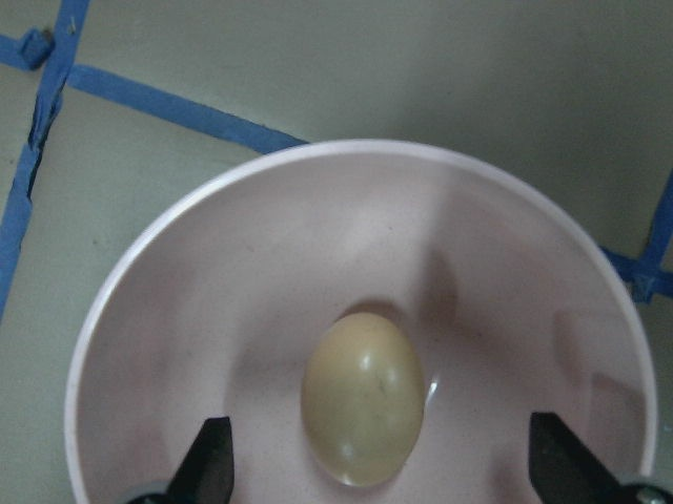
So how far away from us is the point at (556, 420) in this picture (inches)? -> 5.4 in
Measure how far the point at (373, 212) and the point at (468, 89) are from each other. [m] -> 0.063 m
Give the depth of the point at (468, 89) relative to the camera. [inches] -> 7.1 in
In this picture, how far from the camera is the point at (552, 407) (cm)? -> 15.7 cm
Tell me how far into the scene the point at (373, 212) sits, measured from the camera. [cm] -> 16.0 cm
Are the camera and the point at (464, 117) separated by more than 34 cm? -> no
